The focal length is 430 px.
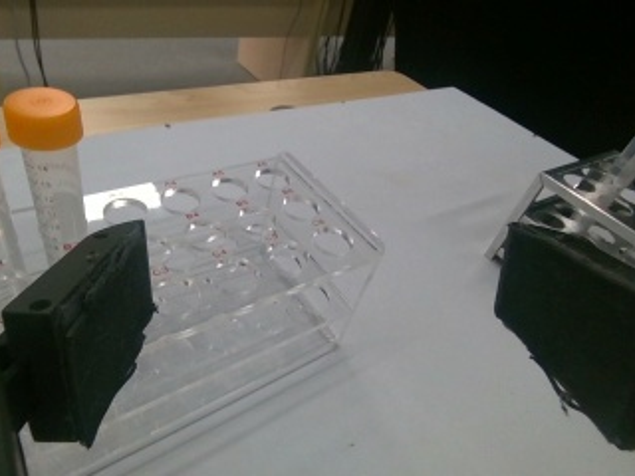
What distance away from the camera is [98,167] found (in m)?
0.29

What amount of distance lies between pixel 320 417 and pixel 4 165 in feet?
0.86

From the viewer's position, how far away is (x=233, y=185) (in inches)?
7.84

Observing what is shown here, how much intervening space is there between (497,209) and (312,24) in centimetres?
156.9

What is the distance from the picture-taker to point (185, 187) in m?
0.19

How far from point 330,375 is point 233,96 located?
354 millimetres

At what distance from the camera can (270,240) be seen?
17.8cm

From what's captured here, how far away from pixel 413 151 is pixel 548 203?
0.15 m

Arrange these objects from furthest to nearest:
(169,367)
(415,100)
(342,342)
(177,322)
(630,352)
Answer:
1. (415,100)
2. (342,342)
3. (169,367)
4. (177,322)
5. (630,352)

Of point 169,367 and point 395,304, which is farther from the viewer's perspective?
point 395,304

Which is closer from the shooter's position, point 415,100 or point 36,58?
point 415,100

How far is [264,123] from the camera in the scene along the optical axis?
396 mm

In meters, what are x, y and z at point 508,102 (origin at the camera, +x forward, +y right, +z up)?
(1.179, 0.501, 0.358)

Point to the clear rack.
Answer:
[237, 268]

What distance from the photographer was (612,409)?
6.4 cm

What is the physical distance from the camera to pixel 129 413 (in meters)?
0.17

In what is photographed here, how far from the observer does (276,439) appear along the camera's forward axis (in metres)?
0.19

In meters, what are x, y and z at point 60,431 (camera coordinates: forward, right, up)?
(0.065, -0.041, -0.031)
